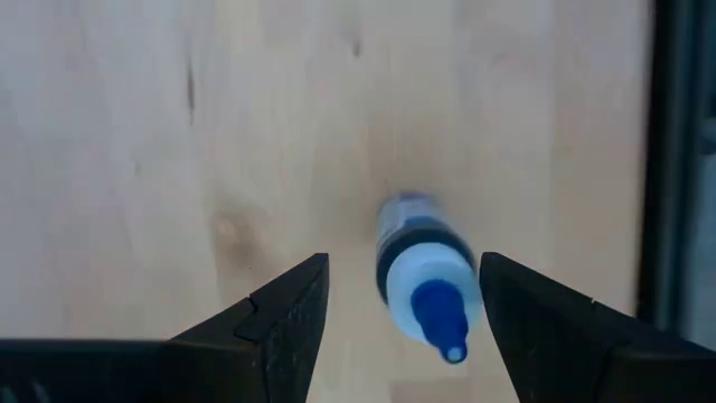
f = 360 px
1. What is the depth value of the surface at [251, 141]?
That's 20.4 cm.
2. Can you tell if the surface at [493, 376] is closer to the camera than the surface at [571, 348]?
no
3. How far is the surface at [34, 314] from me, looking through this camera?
Maybe 21.4 cm.
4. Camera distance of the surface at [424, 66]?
20.1 cm, roughly.
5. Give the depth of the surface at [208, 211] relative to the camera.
The depth is 20.9 cm.
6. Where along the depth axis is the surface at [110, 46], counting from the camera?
19.5 cm, roughly.
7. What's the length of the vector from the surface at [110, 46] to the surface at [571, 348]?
Straight line: 24.5 cm.
